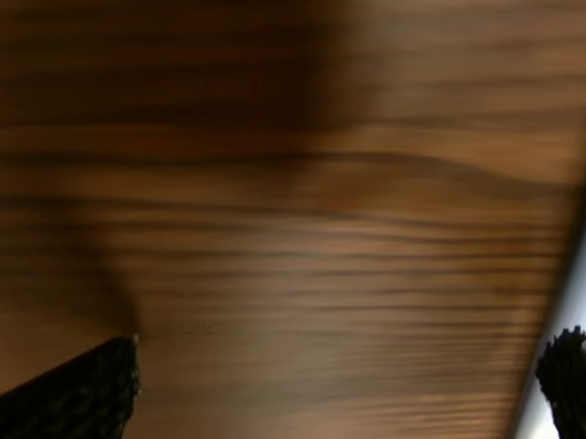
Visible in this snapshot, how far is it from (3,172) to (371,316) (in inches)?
3.54

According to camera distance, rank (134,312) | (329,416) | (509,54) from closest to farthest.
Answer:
1. (509,54)
2. (134,312)
3. (329,416)

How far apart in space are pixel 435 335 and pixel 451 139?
57mm

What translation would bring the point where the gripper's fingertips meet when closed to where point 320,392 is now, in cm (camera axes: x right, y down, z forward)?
(0.0, 1.8, 2.3)

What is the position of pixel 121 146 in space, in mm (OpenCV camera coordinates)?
(-35, -15, 84)

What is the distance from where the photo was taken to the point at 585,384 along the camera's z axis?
7.0 cm

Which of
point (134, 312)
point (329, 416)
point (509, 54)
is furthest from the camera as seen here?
point (329, 416)

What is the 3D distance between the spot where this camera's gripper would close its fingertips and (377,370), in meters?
0.028

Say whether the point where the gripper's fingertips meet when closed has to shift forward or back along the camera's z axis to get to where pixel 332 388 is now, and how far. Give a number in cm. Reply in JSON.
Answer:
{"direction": "forward", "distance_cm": 2.2}

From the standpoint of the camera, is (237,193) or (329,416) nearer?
(237,193)

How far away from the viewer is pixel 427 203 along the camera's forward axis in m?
0.091

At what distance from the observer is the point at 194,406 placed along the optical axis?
118 millimetres

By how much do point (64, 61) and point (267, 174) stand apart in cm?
4.3

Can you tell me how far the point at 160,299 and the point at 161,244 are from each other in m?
0.016

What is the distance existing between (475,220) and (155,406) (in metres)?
0.102

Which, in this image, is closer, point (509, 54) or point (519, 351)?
point (509, 54)

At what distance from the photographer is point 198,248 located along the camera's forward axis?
9.5 cm

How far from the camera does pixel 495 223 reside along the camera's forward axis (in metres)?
0.094

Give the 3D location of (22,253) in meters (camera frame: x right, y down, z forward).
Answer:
(-0.060, 0.008, 0.094)

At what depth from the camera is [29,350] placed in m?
0.106

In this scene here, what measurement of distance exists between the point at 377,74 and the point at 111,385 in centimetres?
8.7

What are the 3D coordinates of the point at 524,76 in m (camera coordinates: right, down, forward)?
(0.049, -0.030, 0.079)

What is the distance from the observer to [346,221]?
3.66 inches

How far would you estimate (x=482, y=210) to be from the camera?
3.63 inches

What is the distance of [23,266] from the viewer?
9.6 cm

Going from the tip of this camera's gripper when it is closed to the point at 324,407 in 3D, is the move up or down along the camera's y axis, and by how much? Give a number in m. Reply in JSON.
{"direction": "down", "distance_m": 0.024}
